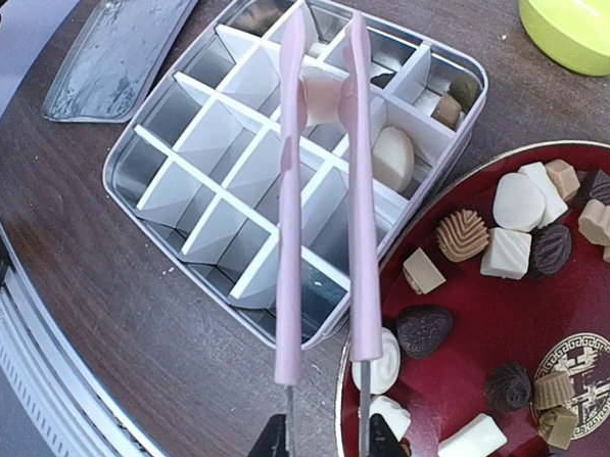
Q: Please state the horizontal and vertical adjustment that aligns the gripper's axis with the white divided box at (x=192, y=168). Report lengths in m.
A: 0.075 metres to the left; 0.052 metres up
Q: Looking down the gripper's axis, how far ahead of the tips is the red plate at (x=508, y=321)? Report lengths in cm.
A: 8.5 centimetres
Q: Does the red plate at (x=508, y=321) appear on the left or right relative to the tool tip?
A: right
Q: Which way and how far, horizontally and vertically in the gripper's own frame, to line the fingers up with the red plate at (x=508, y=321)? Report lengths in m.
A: 0.107 metres to the right; 0.028 metres down
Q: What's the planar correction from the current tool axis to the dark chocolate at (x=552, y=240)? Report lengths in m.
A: 0.129 metres to the right; 0.021 metres up
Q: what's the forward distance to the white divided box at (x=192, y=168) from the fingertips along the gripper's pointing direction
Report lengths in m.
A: 0.123 metres
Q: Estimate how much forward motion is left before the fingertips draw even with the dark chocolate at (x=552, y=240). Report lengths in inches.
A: 3.6 inches
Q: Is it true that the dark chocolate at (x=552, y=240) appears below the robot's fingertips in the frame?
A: no
